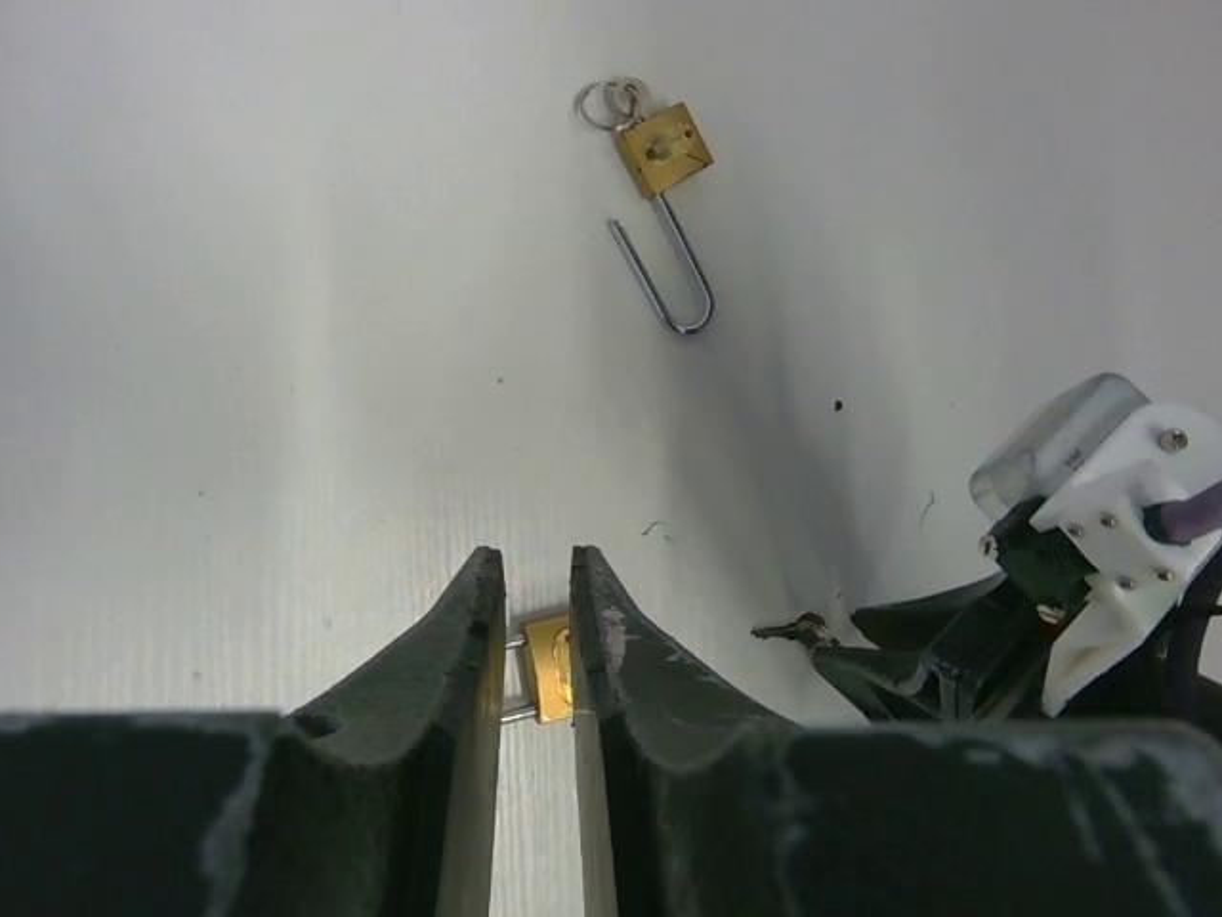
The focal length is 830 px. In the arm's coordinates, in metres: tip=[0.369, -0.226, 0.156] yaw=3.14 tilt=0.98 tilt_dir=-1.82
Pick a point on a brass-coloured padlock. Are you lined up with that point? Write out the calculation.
Brass-coloured padlock: at (667, 153)
Spot straight below the gripper: (398, 535)
Error right in the picture ≈ 0.098 m
Error up in the picture ≈ 0.142 m
Picture right, in the arm's axes = (cos(yaw), sin(yaw)) = (cos(3.14), sin(3.14)) = (-1.000, 0.002)
Picture up, in the arm's axes = (-sin(yaw), cos(yaw)) = (-0.002, -1.000)
Move = error right · picture right + error up · picture up = 0.098 · (-1.000, 0.002) + 0.142 · (-0.002, -1.000) = (-0.098, -0.142) m
Goal = tip + move = (0.369, -0.226) + (-0.098, -0.142) = (0.271, -0.368) m
Length of the move = √((-0.098)² + (-0.142)²) = 0.173 m
Lined up (within 0.02 m)? 0.173 ≥ 0.02, so no
